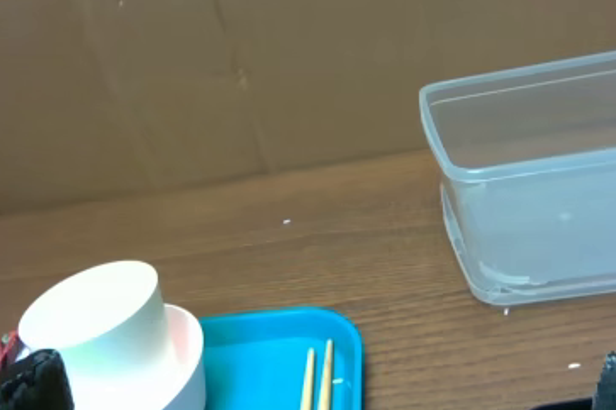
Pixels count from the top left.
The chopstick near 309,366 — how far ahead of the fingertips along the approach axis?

19.7 cm

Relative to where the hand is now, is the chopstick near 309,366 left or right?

left

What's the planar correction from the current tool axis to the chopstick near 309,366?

1.4 cm to the left, 18.3 cm down

